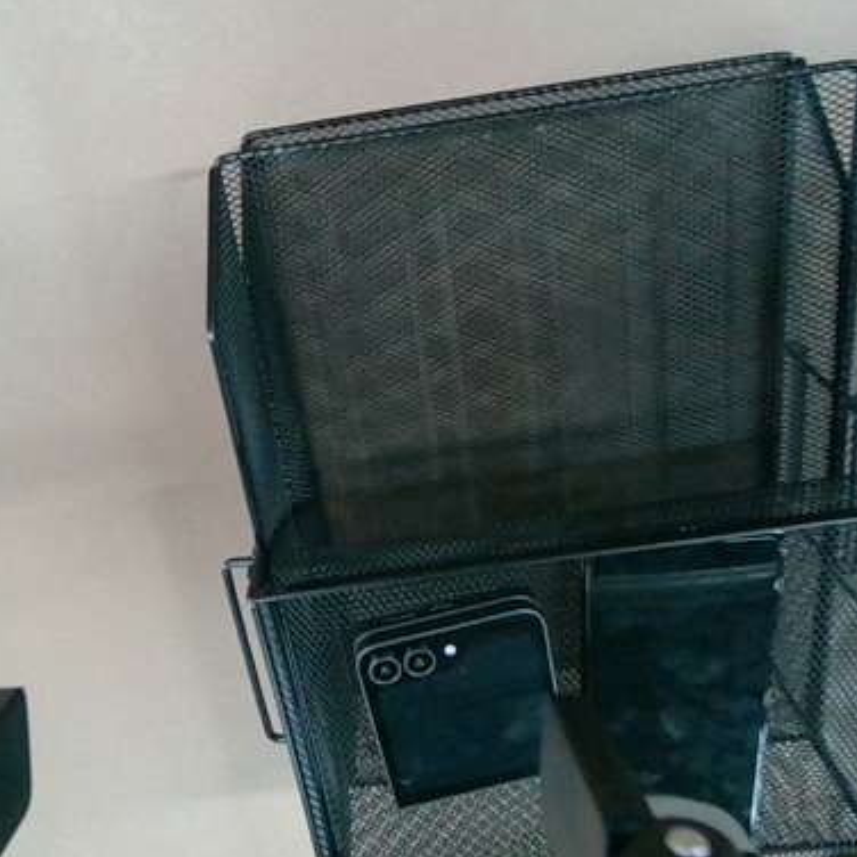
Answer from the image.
Input: With the gripper opened to 2.8 cm, will the small black phone at [454, 678] fit between the fingers?
Output: no
